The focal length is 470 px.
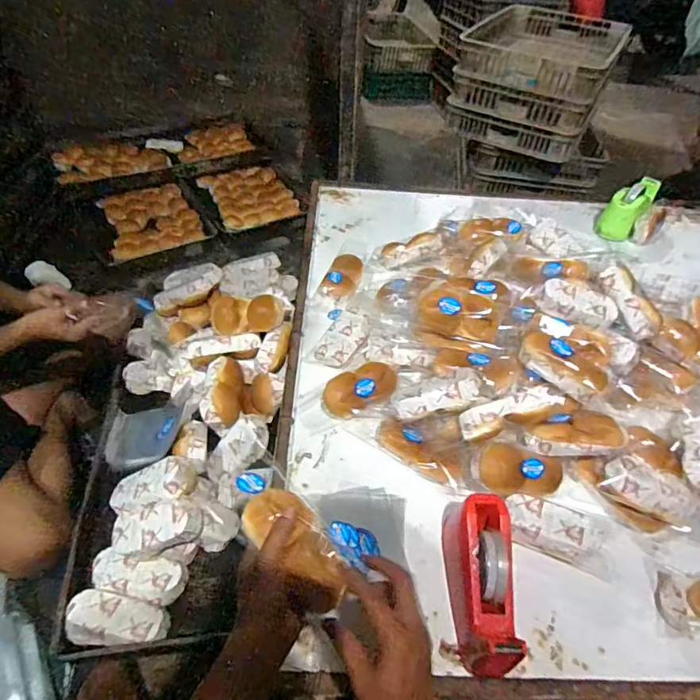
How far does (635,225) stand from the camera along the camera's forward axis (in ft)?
4.088

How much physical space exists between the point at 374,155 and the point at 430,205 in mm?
1049

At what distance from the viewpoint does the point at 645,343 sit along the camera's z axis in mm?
824

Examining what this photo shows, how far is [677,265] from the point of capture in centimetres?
116.4

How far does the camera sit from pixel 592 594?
2.165 feet

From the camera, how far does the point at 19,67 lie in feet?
5.199

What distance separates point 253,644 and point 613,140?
1664 millimetres

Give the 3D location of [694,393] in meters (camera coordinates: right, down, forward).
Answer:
(0.611, 0.077, 0.832)

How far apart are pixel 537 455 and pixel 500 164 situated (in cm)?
111.1

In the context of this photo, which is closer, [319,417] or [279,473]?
[279,473]

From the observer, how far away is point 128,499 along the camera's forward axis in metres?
0.738

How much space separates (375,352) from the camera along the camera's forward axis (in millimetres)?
895

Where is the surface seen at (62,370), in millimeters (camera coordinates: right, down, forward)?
(-596, 42, 972)

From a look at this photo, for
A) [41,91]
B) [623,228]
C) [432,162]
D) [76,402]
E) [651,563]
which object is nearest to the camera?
[651,563]

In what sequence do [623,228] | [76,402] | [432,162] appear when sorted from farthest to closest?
[432,162] > [623,228] > [76,402]

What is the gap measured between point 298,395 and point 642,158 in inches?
49.99

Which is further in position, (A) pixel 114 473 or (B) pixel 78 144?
(B) pixel 78 144

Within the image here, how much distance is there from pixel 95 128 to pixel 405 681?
214.3cm

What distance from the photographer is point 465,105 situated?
143.9 cm

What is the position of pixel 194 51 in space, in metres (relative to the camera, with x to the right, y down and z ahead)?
(-0.695, -1.335, 2.103)

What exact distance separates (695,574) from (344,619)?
551mm

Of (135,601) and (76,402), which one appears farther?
(76,402)

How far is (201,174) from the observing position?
1.853 m
